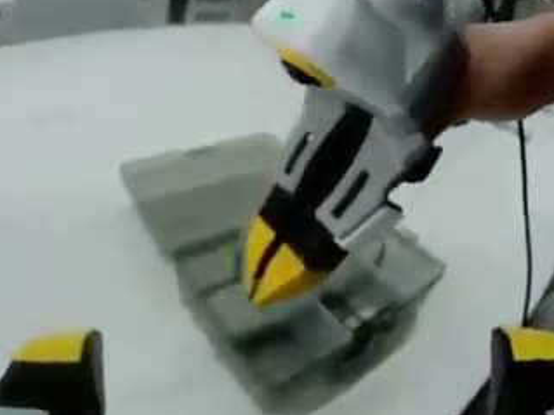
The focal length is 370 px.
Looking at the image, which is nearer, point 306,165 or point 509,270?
point 306,165

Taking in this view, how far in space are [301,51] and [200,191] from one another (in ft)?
0.695

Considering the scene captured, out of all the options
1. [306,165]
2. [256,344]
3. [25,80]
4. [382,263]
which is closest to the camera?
[306,165]

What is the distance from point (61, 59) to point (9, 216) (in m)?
0.585

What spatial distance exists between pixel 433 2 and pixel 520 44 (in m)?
0.081

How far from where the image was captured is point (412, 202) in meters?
0.408

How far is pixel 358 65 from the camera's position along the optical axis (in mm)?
122

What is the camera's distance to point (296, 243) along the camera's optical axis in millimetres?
190

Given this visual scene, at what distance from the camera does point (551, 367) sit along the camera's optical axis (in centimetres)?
7.1

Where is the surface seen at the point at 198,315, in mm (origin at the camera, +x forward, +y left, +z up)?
(257, 57, -79)

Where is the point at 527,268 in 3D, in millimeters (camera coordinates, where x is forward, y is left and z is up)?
(329, -268, -72)

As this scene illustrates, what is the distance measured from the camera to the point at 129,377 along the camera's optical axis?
0.682ft

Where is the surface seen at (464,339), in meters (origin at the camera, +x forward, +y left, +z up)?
(0.258, -0.150, -0.110)

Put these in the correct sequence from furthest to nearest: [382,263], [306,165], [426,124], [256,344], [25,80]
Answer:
1. [25,80]
2. [382,263]
3. [256,344]
4. [306,165]
5. [426,124]

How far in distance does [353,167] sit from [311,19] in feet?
0.247

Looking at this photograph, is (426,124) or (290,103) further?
(290,103)

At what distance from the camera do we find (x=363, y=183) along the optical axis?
0.556 feet

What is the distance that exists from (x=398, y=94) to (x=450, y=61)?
0.123 feet

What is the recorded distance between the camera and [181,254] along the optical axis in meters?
0.247

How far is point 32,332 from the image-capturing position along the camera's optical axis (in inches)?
8.44

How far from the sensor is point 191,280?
9.42 inches

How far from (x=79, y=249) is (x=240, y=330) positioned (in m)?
0.158

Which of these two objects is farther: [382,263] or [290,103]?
[290,103]
